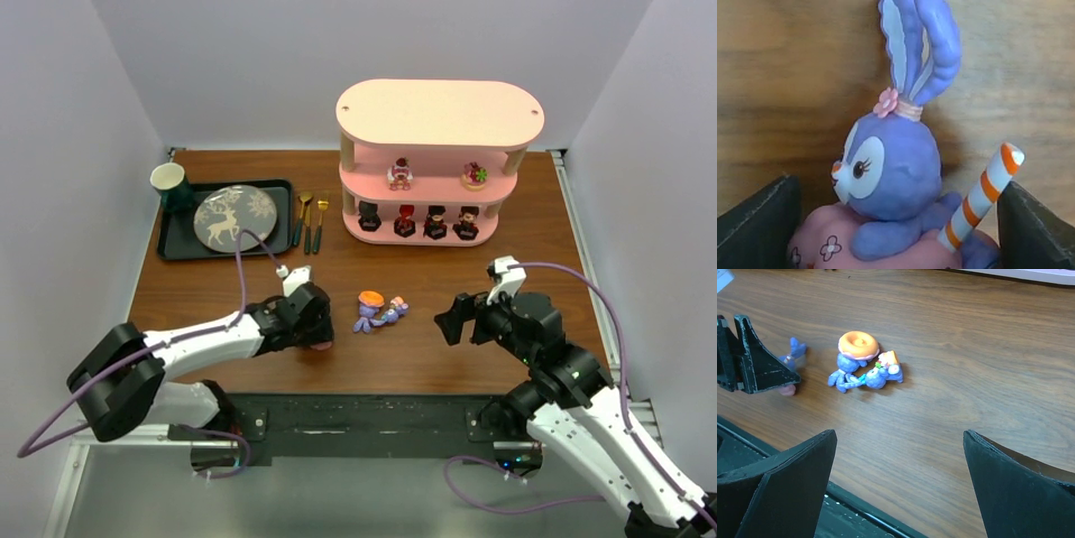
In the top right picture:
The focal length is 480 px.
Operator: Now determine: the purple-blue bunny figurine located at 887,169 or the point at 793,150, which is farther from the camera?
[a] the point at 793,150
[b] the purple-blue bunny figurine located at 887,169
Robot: a
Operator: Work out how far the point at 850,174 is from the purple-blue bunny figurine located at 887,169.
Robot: 0.011 m.
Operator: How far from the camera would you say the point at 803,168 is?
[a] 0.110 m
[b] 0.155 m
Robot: b
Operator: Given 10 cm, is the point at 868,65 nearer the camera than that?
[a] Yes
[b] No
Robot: b
